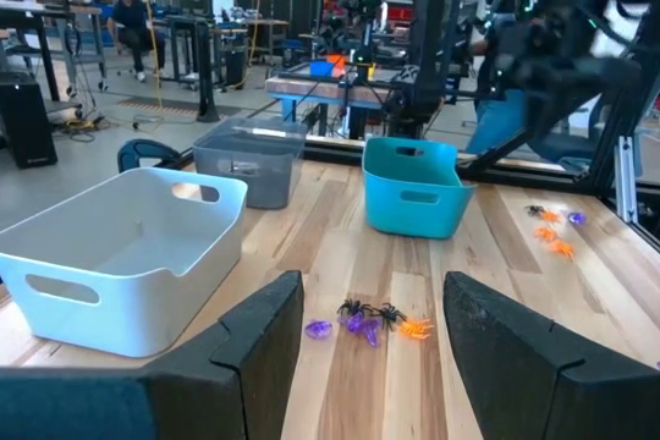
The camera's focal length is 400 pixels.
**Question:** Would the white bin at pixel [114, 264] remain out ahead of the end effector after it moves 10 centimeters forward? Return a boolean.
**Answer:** true

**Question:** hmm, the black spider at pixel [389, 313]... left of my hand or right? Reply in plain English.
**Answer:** From the hand's current position, the black spider at pixel [389, 313] is to the right.

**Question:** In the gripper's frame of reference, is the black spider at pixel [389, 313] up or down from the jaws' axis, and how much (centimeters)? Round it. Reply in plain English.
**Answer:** For the arm to point straight at the black spider at pixel [389, 313], its up/down shift in the gripper's own frame is 15 centimeters down.

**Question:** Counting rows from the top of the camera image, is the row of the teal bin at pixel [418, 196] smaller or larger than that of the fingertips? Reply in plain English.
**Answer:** The row number is smaller for the teal bin at pixel [418, 196].

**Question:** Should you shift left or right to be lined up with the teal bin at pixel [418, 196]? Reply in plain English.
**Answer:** Relative to my fingers, the teal bin at pixel [418, 196] is on my right.

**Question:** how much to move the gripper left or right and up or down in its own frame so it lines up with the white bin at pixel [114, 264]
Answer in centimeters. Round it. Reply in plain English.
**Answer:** The sideways and vertical offset from the gripper's axis to the white bin at pixel [114, 264] is 25 centimeters left and 12 centimeters down.

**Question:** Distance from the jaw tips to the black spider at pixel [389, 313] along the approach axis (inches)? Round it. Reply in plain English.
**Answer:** Measured along the approach axis, the fingertips are short of the black spider at pixel [389, 313] by 9 inches.

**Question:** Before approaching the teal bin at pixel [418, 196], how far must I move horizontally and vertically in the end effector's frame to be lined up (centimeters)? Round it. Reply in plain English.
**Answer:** The sideways and vertical offset from the gripper's axis to the teal bin at pixel [418, 196] is 8 centimeters right and 8 centimeters down.

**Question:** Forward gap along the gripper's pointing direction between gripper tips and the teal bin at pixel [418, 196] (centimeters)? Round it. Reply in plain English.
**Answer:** The forward distance from the fingertips along the gripper's axis to the teal bin at pixel [418, 196] is 37 centimeters.

